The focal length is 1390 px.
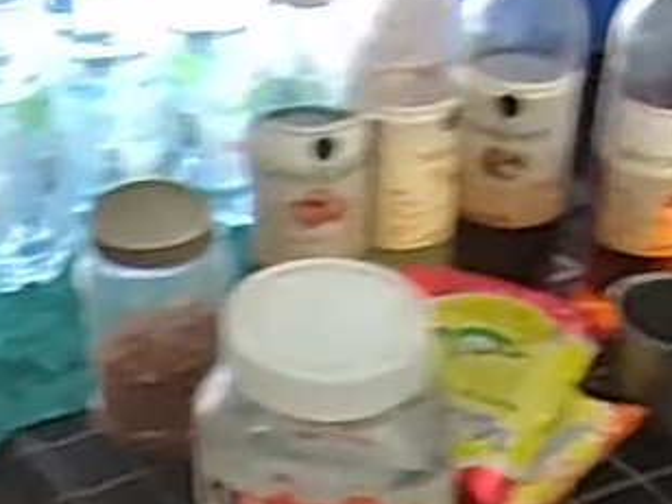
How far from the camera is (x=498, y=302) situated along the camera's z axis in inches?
30.64

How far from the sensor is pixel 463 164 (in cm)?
78.1

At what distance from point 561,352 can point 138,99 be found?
0.950ft

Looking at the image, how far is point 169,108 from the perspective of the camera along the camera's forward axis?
0.837 m

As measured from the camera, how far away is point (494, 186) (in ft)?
2.540

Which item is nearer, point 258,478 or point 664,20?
point 258,478

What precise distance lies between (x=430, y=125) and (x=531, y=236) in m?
0.107

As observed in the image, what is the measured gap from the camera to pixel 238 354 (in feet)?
1.840

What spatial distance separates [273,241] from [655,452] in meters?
0.228

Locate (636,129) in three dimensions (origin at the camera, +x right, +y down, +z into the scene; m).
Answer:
(0.160, -0.065, 0.756)

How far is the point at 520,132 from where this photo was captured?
2.496ft

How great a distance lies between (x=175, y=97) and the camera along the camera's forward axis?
84.4 centimetres

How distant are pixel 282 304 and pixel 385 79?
8.92 inches

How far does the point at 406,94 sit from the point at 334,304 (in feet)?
0.720

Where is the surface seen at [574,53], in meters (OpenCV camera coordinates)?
(0.128, -0.107, 0.759)

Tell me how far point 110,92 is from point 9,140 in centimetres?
6.5

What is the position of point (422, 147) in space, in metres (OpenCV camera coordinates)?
(0.046, -0.056, 0.744)

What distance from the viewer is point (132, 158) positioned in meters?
0.826

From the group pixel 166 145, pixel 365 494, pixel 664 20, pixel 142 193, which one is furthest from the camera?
pixel 166 145

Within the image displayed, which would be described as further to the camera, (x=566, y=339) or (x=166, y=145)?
(x=166, y=145)

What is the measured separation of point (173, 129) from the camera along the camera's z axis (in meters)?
0.839

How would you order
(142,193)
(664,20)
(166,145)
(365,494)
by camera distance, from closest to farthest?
(365,494)
(142,193)
(664,20)
(166,145)

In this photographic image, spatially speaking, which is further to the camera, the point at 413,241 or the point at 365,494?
the point at 413,241
